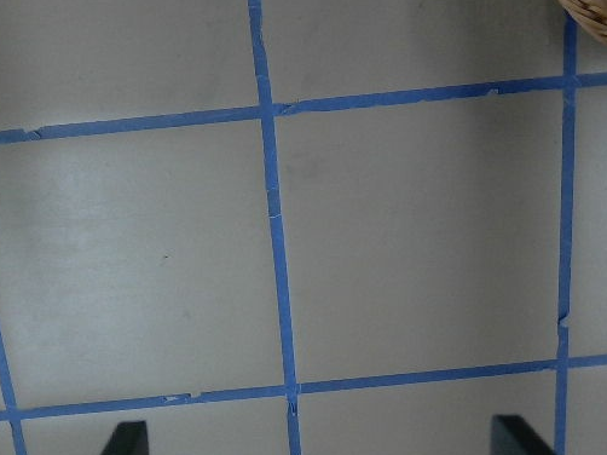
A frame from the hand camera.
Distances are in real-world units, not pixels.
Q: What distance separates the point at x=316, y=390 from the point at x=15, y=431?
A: 27.0 cm
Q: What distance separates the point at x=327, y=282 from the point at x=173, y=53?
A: 21.9 cm
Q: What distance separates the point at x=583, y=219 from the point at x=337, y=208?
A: 20.3 cm
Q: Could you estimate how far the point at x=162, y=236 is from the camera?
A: 45.3 cm
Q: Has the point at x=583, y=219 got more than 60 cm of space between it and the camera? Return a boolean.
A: false
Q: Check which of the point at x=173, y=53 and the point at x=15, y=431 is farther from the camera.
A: the point at x=15, y=431
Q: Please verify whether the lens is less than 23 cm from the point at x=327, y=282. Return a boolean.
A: false
